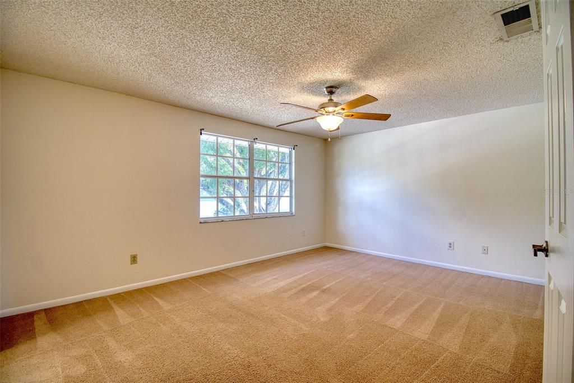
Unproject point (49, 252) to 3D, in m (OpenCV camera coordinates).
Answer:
(-2.48, 0.63, 2.66)

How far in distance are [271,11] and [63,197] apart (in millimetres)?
2828

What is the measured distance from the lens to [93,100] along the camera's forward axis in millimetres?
2922

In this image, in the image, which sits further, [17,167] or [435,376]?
[17,167]

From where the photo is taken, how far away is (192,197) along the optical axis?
372 centimetres

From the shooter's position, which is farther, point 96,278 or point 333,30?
point 96,278

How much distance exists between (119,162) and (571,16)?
12.1ft

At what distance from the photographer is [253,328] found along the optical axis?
2273 mm

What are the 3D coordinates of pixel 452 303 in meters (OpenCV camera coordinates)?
(1.82, 1.23, 2.81)

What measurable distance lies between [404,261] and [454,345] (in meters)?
2.58

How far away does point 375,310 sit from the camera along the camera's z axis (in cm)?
262

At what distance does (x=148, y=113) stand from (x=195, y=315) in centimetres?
255

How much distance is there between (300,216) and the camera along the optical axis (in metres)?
5.26

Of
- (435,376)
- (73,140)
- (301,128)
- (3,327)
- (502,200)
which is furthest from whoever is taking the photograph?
(301,128)

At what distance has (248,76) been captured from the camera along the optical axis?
8.55 ft

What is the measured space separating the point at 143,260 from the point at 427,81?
13.0 ft

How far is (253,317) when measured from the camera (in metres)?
2.47

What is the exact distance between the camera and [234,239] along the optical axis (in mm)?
4172

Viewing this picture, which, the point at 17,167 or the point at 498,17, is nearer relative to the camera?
the point at 498,17

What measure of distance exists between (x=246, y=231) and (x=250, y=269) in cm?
65

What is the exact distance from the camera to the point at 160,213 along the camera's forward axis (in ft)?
11.2

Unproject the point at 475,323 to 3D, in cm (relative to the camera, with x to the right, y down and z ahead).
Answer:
(175, 123, 237)

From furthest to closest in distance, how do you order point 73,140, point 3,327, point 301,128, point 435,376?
1. point 301,128
2. point 73,140
3. point 3,327
4. point 435,376
